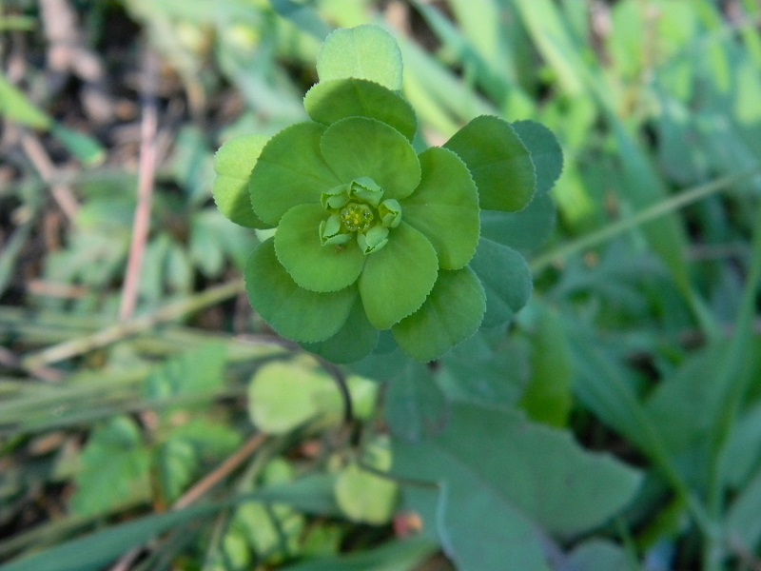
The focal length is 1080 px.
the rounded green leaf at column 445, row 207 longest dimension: 0.015 m
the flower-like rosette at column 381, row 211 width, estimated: 0.041 m
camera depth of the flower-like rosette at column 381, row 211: 0.135 m
